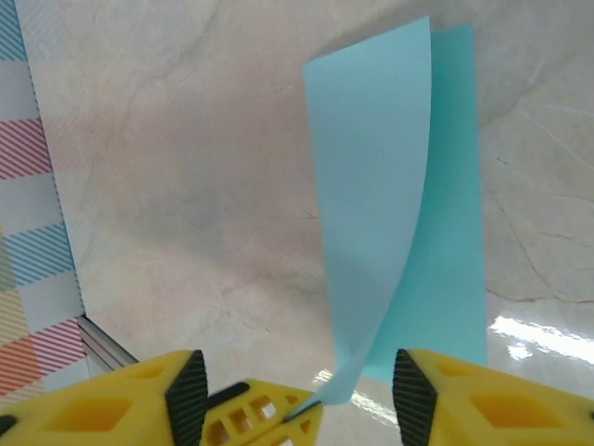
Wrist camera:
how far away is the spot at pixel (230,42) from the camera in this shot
approximately 27.2 cm
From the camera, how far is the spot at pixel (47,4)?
approximately 47.9 cm
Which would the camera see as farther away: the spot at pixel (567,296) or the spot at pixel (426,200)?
the spot at pixel (426,200)
